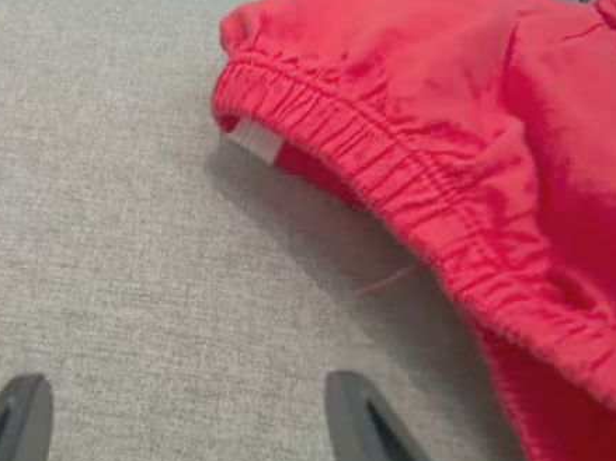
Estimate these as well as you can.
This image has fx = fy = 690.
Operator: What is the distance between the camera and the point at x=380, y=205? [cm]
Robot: Along the camera's viewing axis, the point at x=380, y=205 is 16.0 cm out.
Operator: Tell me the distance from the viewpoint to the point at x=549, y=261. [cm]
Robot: The point at x=549, y=261 has a depth from the camera of 16.0 cm.
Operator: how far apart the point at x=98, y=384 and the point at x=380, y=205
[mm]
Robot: The point at x=98, y=384 and the point at x=380, y=205 are 74 mm apart.
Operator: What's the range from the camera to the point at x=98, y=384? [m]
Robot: In this image, the depth of the point at x=98, y=384 is roughly 0.147 m.
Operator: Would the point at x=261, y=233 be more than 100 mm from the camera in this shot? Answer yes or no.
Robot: yes
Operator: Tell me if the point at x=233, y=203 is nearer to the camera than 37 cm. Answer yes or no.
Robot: yes
